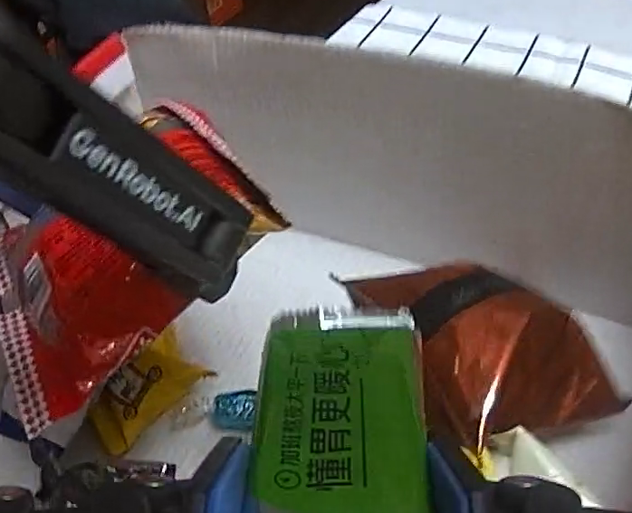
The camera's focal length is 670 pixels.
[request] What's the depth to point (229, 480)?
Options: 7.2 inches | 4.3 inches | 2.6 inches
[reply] 4.3 inches
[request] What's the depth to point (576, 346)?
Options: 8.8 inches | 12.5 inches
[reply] 8.8 inches
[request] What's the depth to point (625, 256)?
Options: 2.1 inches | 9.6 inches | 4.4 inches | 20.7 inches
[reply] 9.6 inches
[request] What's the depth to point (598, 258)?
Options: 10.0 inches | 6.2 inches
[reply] 10.0 inches
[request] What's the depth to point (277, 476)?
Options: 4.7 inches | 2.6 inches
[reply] 4.7 inches
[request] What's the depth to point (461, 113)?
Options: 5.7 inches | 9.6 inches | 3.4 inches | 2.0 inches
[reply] 9.6 inches
